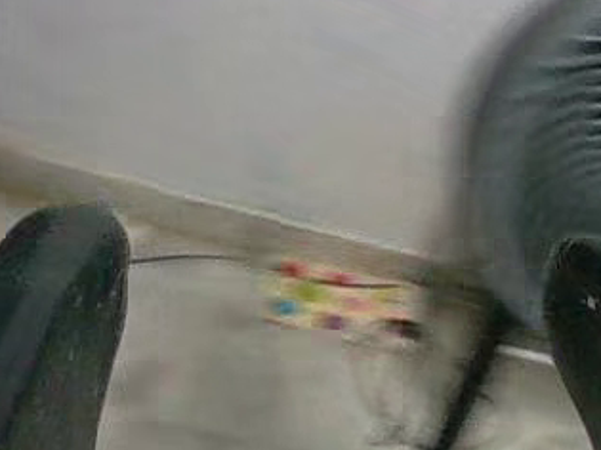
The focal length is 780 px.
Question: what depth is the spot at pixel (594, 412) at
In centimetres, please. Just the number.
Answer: 9.2

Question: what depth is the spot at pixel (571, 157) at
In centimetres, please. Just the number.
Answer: 48.5

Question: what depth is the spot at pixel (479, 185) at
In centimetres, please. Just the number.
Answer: 49.2

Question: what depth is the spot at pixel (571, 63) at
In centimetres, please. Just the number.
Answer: 46.0

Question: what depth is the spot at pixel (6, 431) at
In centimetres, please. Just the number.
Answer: 5.9

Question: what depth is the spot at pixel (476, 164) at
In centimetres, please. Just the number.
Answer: 49.1

